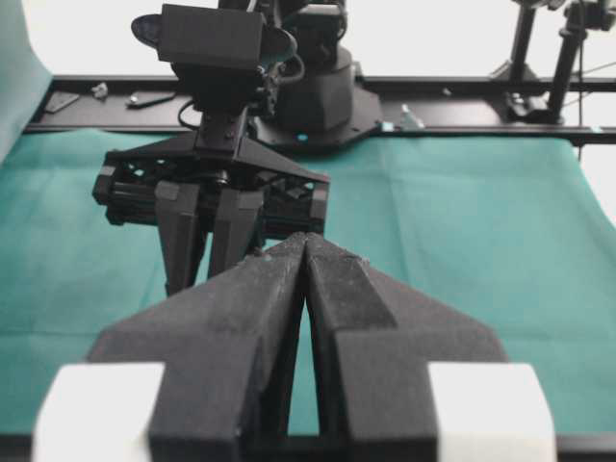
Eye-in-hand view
<question>So how far away from us is the spot at (x=436, y=257) in this picture (millimeters)? No need to be exact. Say it as you would aloud.</question>
<answer>Five hundred forty-three millimetres</answer>
<question>The spot at (x=39, y=218) is how far from the black frame rail at (x=461, y=87) (millimeters)? No need to be exact. Say it as you would aloud.</question>
<answer>Five hundred forty-four millimetres</answer>
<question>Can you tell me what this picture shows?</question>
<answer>A view from a robot's wrist shows dark gripper fingers with white tips in the foreground, another black robot arm with a two-fingered gripper ahead, and a green work surface with black rails along its edges.</answer>
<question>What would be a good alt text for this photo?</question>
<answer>A black robot arm over a green work surface, seen from another gripper's camera.</answer>
<question>I want to know how far the spot at (x=126, y=170) is from the spot at (x=114, y=144). Answer in millimeters. No need to be exact. Say it as you would aloud.</question>
<answer>Three hundred sixty millimetres</answer>
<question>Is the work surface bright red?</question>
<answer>No, it's green.</answer>
<question>Where along the depth axis is the black frame rail at (x=461, y=87), counting from the camera (millimeters)? No need to be exact. Say it as you would aloud.</question>
<answer>Eight hundred seven millimetres</answer>
